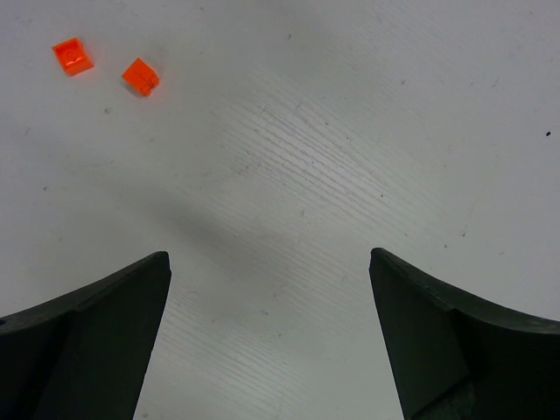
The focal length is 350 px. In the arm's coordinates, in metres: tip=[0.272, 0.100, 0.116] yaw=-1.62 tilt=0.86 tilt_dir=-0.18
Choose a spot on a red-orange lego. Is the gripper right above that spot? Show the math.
Red-orange lego: at (74, 61)
Spot straight below the gripper: (255, 237)
Gap right in the picture ≈ -0.110 m
Gap up in the picture ≈ 0.112 m
Picture right, in the arm's axes = (cos(yaw), sin(yaw)) = (cos(-1.62), sin(-1.62)) = (-0.049, -0.999)
Picture up, in the arm's axes = (-sin(yaw), cos(yaw)) = (0.999, -0.049)
Move = gap right × picture right + gap up × picture up = -0.110 × (-0.049, -0.999) + 0.112 × (0.999, -0.049) = (0.117, 0.104) m
Goal = tip + move = (0.272, 0.100) + (0.117, 0.104) = (0.389, 0.204) m
Length of the move = √(0.117² + 0.104²) = 0.157 m
Lined up (within 0.02 m)? 0.157 ≥ 0.02, so no
